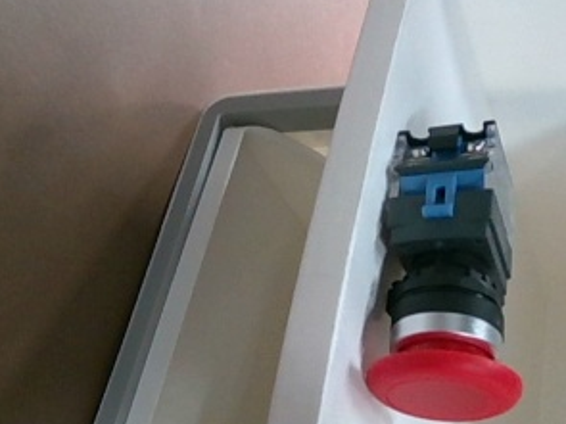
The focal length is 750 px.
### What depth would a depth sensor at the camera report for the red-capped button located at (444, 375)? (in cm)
about 17.3 cm

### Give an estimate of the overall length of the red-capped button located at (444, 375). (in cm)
about 3.6 cm

